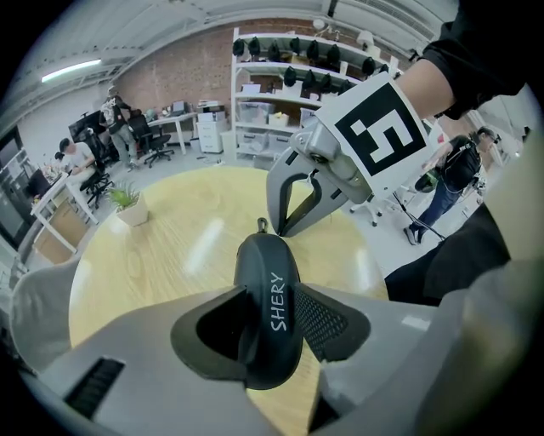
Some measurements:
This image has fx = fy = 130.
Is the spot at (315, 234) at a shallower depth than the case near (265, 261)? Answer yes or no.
no
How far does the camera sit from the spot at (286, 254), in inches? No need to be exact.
approximately 5 in
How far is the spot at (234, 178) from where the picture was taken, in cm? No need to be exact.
approximately 30 cm
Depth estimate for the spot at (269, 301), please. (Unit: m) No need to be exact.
approximately 0.09 m
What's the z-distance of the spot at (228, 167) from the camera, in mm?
approximately 337 mm
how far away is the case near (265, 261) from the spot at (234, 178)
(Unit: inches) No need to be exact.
approximately 10 in
